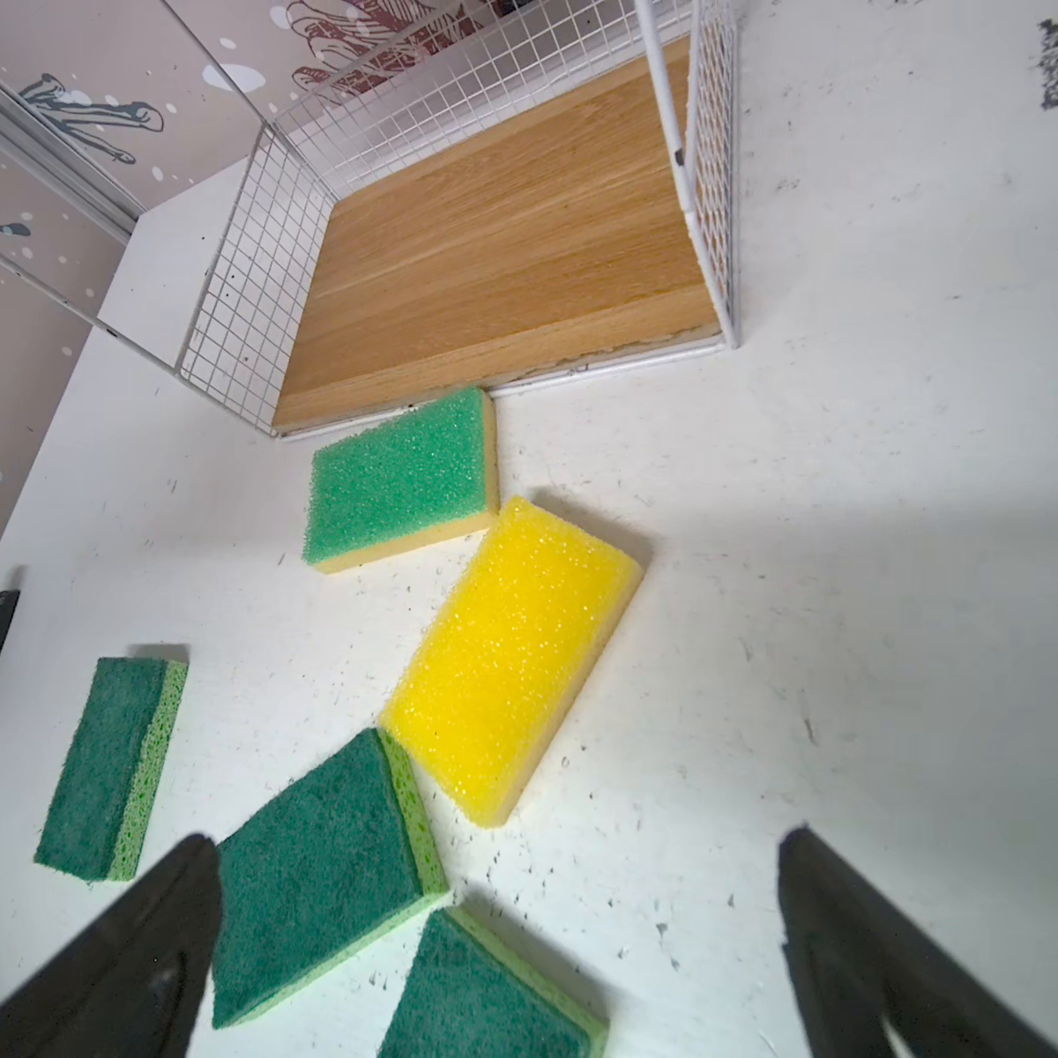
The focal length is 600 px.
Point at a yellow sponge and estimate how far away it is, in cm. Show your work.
Location: (510, 655)
Opposite edges: (436, 781), (580, 528)
Size in the image = √((580 - 436)² + (781 - 528)²) = 291 px
Actual size ≈ 11.4 cm
Depth = focal length · actual size / size in the image = 600 · 11.4 / 291 = 23.5 cm
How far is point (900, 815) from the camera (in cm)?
18.3
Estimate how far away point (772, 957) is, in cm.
18.6
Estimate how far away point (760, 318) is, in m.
0.265
